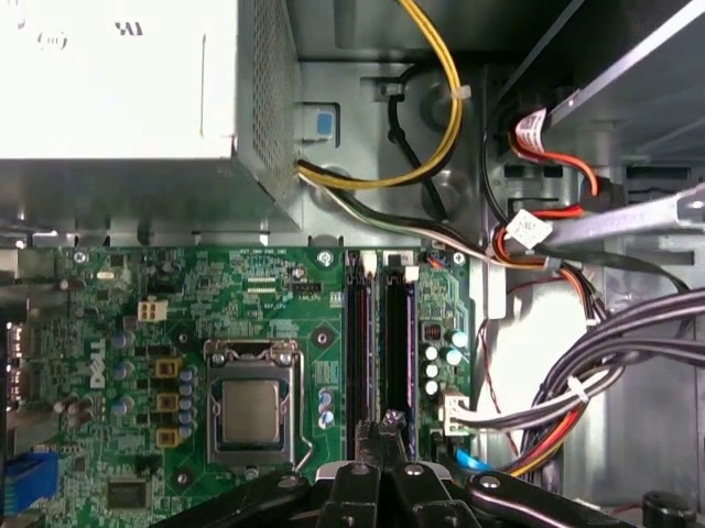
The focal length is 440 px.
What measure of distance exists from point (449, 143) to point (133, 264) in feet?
0.575

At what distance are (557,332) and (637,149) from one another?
0.107m

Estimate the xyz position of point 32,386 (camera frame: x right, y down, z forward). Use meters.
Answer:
(-0.170, 0.063, 0.231)

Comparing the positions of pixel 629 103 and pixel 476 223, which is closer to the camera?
pixel 629 103

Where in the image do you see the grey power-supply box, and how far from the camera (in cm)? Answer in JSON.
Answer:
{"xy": [122, 89], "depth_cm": 9.6}

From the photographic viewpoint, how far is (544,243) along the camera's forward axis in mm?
173

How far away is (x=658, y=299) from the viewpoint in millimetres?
172

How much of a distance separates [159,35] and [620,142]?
203 millimetres

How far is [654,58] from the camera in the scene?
0.127 m

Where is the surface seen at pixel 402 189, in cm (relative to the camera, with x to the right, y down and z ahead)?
(2.9, -4.6, 25.0)

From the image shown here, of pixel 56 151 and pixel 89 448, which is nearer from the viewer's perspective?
pixel 56 151

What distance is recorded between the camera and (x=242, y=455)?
22.8 centimetres

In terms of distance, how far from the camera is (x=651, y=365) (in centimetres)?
25.6

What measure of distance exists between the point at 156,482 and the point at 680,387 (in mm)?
303

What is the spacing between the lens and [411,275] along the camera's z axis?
216 mm

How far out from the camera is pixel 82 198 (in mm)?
145

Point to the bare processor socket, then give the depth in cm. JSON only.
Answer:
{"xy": [251, 413], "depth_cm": 22.8}

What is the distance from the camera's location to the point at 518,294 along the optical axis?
25.4cm
